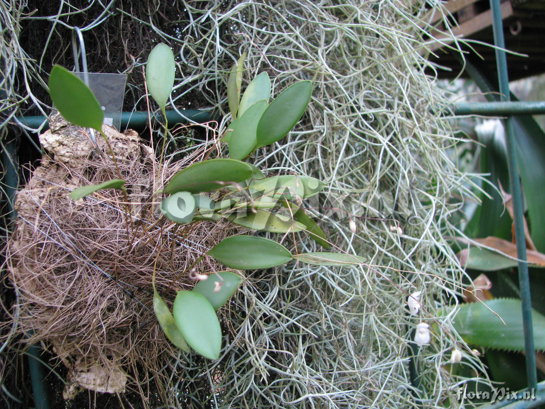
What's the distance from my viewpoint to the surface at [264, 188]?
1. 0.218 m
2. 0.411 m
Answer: 1. 0.218 m
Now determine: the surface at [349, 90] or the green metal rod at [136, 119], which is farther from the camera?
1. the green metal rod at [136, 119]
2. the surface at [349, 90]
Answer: 2. the surface at [349, 90]
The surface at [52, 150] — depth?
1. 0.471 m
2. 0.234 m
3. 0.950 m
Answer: 2. 0.234 m
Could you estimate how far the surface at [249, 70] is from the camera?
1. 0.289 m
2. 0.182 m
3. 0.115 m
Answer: 1. 0.289 m
